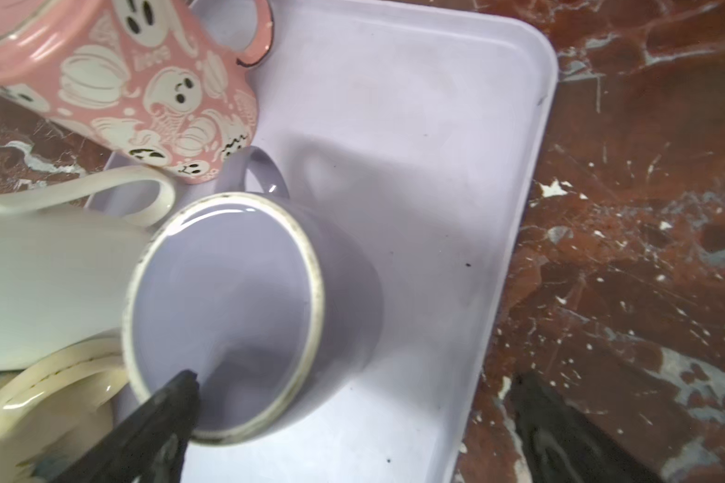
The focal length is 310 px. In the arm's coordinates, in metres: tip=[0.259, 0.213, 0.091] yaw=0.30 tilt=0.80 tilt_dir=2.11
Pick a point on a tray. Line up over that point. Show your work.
Tray: pixel (399, 119)
Spot straight below the gripper: (382, 353)
Offset right in the image ≈ 0.015 m
Offset up in the image ≈ 0.129 m
Image right, in the arm's axes = (cos(yaw), sin(yaw)) = (cos(0.30), sin(0.30)) = (0.955, 0.296)
Image up, in the arm's axes = (-sin(yaw), cos(yaw)) = (-0.296, 0.955)
Move = offset right × image right + offset up × image up = 0.015 × (0.955, 0.296) + 0.129 × (-0.296, 0.955) = (-0.024, 0.128) m
Target = tip + move = (0.259, 0.213) + (-0.024, 0.128) = (0.235, 0.341) m
Distance to move = √((-0.024)² + 0.128²) = 0.130 m
Already lined up (within 0.02 m)? 0.130 ≥ 0.02, so no
